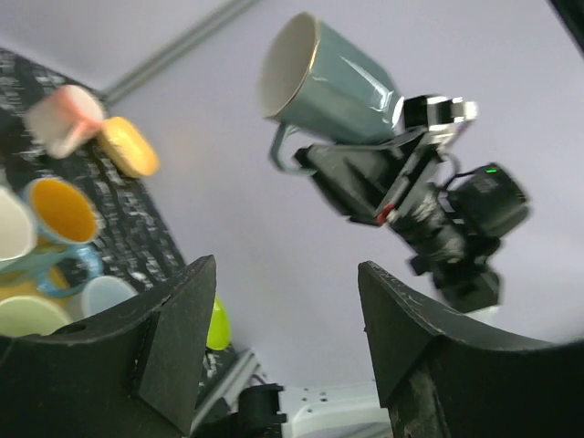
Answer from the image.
Input: Relative to the gripper, which way, right or left in the camera view, is the pale blue mug seen at (64, 213)'s sideways misalignment?
(1) left
(2) right
Output: (1)
Input: Suppose a fan blew on the pale blue mug seen at (64, 213) from the side that faces the centre of the picture. Which way would it get pushed, right or left?
(1) left
(2) right
Output: (1)
